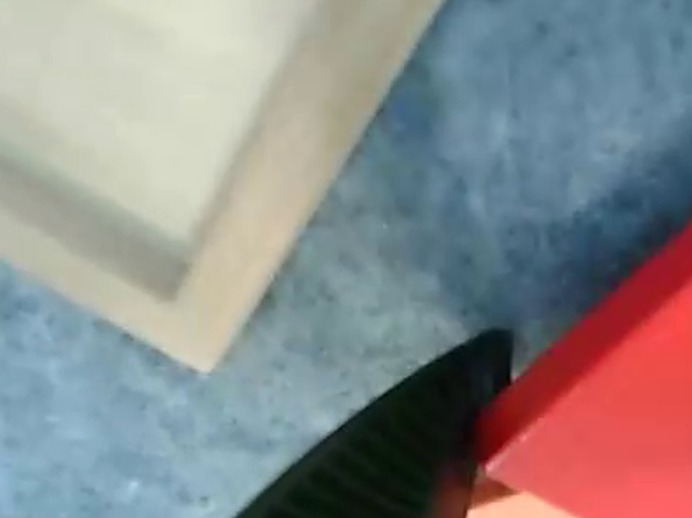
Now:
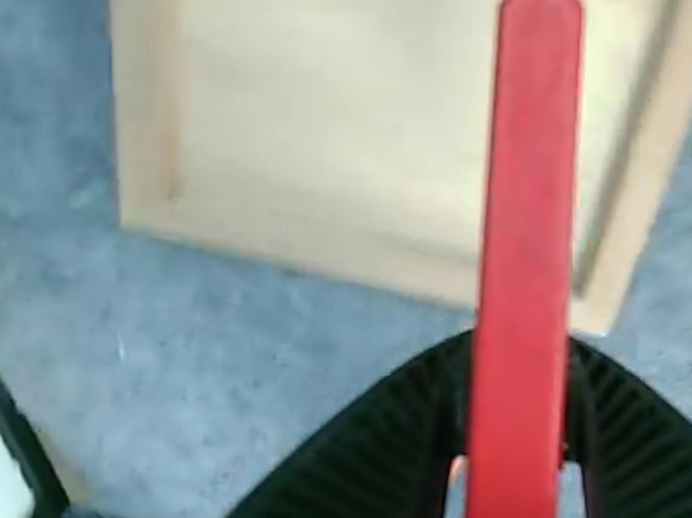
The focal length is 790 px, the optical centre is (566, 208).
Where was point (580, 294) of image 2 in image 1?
[171, 290]
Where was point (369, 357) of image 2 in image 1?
out of view
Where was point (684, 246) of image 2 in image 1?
[403, 280]
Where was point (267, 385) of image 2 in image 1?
out of view
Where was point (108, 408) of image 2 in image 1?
out of view
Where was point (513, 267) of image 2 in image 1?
moved
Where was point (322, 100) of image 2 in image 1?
out of view
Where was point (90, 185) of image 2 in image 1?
out of view
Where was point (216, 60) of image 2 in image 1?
out of view
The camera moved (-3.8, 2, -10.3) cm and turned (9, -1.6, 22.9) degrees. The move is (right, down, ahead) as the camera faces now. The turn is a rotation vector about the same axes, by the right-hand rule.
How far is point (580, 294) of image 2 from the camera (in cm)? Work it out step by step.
Same point in image 1: (171, 290)
Lens distortion: small
Corrected for the turn = (171, 290) rotated by (-9, 1.6, -22.9) degrees = (271, 563)
Disparity in x = 271 - 580 = -309 px
Pixels from centre = 271 - 566 = -295 px
Depth = (focal length · move right - pixels from centre · move ahead) / disparity = (790 · (-3.8) - (-295) · (-10.3)) / (-309) = (-3002 - 3038.5) / (-309) = -6040.5 / (-309) = 19.5 cm
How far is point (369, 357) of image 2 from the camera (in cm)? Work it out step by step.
Same point in image 1: out of view, so can't triangulate
Depth by eye ≈ 21.7 cm
